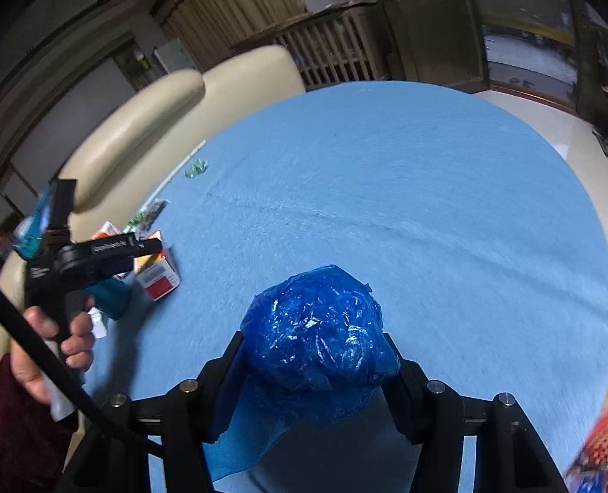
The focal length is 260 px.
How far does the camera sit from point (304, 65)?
5.958ft

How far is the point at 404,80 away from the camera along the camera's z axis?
139.6 cm

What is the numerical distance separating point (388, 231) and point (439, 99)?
0.328 meters

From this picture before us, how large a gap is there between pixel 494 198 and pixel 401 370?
209 millimetres

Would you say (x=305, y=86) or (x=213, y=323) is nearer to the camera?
(x=213, y=323)

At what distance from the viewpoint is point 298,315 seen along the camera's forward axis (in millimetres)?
94

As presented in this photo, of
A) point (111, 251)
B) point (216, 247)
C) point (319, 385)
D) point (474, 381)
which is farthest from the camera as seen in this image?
point (216, 247)

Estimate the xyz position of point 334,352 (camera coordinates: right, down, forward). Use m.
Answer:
(0.011, 0.037, 0.084)

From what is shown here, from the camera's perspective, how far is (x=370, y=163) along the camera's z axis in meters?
0.293

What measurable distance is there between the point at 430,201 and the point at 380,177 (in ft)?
0.225

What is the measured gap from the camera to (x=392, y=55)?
1.356 metres

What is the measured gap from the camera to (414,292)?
17.7cm

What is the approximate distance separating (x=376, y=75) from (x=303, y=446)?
83.66 inches

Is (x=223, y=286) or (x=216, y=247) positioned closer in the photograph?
(x=223, y=286)

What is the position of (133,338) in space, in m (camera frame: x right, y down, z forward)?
(-0.227, 0.117, 0.266)

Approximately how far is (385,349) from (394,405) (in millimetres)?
24

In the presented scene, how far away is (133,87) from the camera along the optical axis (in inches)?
105.84

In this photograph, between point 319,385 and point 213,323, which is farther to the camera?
point 213,323

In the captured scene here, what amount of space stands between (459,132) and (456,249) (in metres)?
0.203

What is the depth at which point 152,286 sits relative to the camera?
0.892ft

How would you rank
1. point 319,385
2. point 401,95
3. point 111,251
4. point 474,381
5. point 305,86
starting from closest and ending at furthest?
point 319,385 → point 474,381 → point 111,251 → point 401,95 → point 305,86

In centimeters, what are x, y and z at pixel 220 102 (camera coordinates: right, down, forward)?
(-25.3, -44.5, 65.8)

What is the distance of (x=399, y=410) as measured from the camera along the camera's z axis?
73mm
